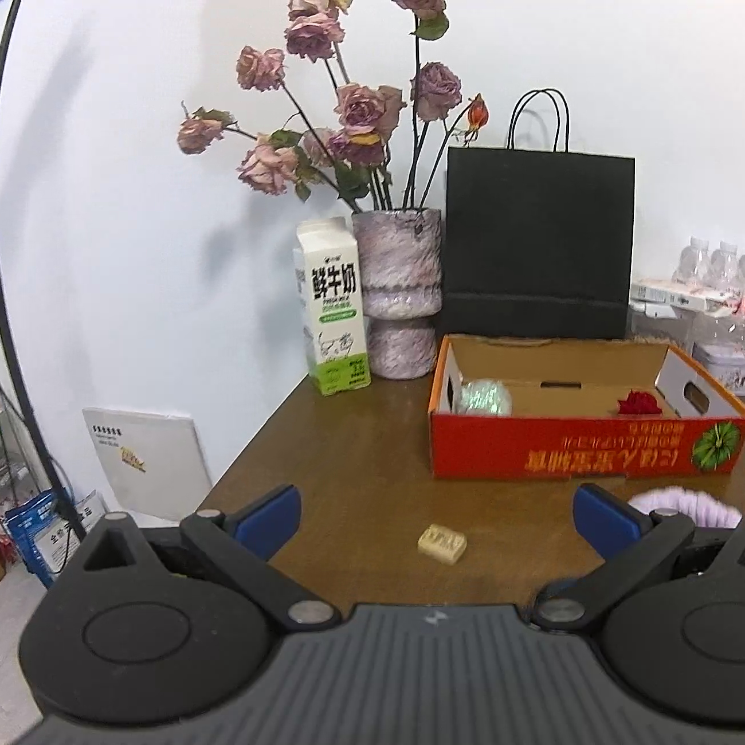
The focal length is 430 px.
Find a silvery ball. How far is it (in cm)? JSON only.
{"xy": [486, 396], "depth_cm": 44.5}
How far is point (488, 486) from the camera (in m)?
0.383
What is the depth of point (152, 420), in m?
0.826
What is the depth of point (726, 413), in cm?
38.7
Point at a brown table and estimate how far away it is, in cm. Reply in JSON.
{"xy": [337, 459], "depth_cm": 42.9}
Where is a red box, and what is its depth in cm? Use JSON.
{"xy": [589, 450], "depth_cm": 36.7}
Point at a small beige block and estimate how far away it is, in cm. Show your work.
Location: (441, 545)
Endpoints: (422, 533), (463, 554)
Size in pixels = sqrt((463 - 422)^2 + (554 - 533)^2) = 46 px
True size ≈ 3.5 cm
Distance from the camera = focal length * true size / size in pixels = 430 * 3.5 / 46 = 32.7 cm
